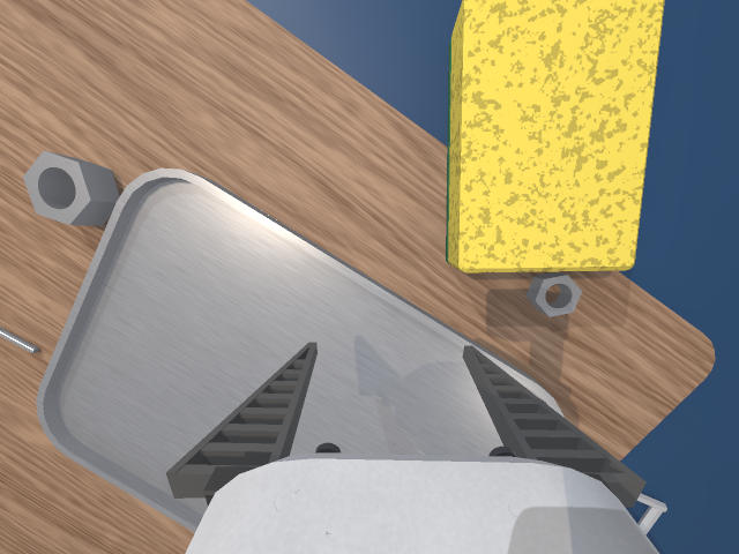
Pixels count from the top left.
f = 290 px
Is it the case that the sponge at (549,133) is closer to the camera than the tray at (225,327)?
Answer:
Yes
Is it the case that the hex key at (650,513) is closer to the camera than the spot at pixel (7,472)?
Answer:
Yes
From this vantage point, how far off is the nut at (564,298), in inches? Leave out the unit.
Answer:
5.7
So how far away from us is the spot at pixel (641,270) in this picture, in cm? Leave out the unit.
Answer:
14.6
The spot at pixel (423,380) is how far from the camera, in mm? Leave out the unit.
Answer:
159
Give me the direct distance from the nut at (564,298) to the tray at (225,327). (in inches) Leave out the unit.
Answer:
7.2
